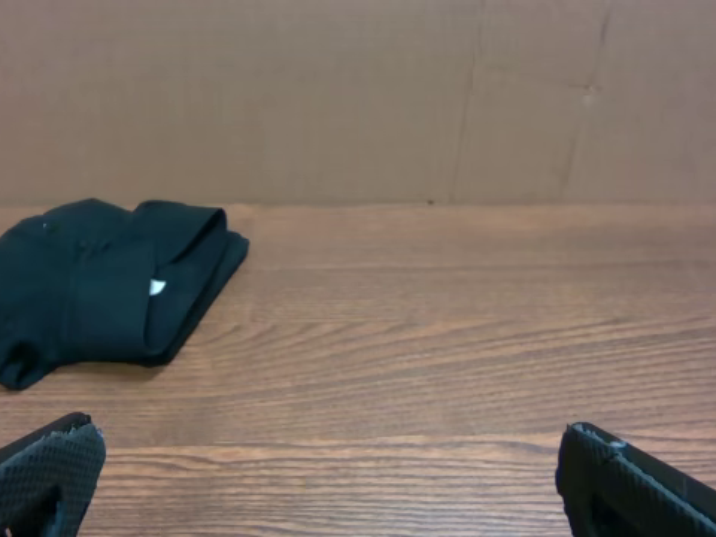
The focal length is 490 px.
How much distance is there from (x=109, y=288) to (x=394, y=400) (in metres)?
0.229

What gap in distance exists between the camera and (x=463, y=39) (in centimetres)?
54.3

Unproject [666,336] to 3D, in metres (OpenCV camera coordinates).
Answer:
(0.253, 0.056, 0.409)

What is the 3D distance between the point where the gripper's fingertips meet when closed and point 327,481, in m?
0.200

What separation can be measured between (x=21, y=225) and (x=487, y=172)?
1.689 feet

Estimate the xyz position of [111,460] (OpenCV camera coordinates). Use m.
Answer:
(-0.146, 0.113, 0.277)

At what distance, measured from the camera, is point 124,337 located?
328 mm

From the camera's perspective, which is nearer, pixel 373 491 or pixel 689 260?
pixel 373 491

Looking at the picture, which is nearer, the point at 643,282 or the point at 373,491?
the point at 373,491

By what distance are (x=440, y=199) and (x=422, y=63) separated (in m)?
0.169

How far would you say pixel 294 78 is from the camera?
54.7cm

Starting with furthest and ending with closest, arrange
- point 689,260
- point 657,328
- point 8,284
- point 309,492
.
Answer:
point 689,260
point 657,328
point 8,284
point 309,492

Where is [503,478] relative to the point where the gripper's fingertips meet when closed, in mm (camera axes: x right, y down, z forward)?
(90, 87, 188)

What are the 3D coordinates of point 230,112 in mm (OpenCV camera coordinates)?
(-150, -183, 560)

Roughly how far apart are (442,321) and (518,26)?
1.158 ft

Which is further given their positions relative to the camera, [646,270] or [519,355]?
[646,270]

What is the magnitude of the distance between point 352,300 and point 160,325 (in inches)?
6.50

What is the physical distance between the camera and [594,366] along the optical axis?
37.2cm

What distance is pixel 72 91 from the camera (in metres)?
0.537

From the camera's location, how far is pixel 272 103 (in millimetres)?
559

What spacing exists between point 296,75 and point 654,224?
46.3 centimetres

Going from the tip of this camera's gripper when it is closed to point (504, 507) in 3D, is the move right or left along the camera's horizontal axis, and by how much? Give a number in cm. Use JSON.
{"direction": "right", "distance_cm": 8.6}

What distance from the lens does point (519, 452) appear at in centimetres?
29.9

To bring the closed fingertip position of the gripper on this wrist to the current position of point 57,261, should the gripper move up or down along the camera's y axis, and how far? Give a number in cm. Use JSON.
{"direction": "up", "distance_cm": 3.9}

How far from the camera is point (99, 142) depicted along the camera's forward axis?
1.854 ft

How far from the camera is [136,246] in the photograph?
0.408 meters

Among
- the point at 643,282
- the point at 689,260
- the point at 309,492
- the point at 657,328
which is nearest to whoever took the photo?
the point at 309,492
